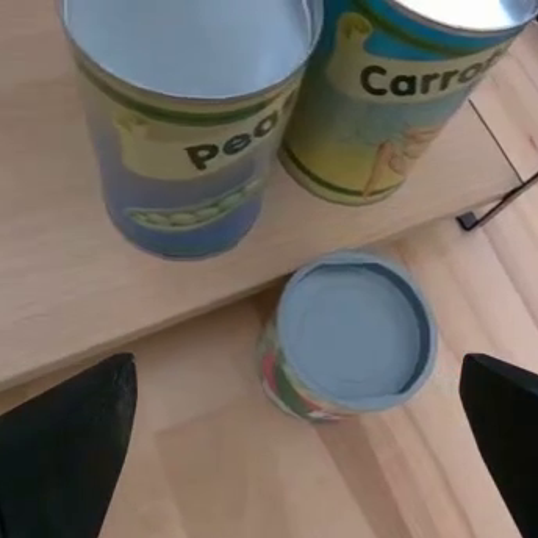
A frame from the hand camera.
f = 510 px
* **required lateral move for the tuna can seen at (x=347, y=341):** right
* **the tuna can seen at (x=347, y=341) forward offset from the fingertips along the tool axis (centimetres):** 8.2
